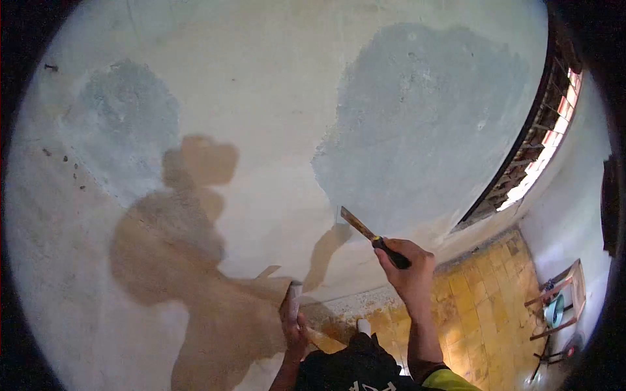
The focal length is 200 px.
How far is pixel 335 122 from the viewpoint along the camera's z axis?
0.789ft

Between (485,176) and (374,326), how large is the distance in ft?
4.253

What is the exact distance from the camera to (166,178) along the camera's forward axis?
0.804ft

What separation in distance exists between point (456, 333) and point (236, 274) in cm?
170.3

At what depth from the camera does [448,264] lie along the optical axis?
1.461 m

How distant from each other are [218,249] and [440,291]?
1.734 metres

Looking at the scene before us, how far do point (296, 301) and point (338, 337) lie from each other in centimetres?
108.2

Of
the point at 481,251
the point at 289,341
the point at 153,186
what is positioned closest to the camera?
the point at 153,186

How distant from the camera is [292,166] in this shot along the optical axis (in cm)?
28.9

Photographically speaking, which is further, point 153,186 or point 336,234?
point 336,234

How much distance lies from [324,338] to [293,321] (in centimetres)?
101.7

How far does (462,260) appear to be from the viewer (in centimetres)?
142.5

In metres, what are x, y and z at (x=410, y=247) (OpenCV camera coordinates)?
(0.162, 0.069, 0.294)

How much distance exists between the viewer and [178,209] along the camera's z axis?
12.26 inches

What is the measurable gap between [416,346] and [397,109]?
1.455 feet

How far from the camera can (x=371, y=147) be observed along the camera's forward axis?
11.29 inches

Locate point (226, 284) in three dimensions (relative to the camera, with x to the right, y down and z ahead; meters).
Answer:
(-0.276, 0.257, 0.575)

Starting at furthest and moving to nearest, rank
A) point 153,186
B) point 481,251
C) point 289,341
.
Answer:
1. point 481,251
2. point 289,341
3. point 153,186

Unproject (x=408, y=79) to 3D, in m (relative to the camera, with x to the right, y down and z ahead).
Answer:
(0.125, -0.162, 0.198)

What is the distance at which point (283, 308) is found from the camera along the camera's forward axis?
0.458 meters

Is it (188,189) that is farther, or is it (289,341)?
(289,341)

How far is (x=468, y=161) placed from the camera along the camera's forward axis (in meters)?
0.362

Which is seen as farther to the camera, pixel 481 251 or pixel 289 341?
pixel 481 251
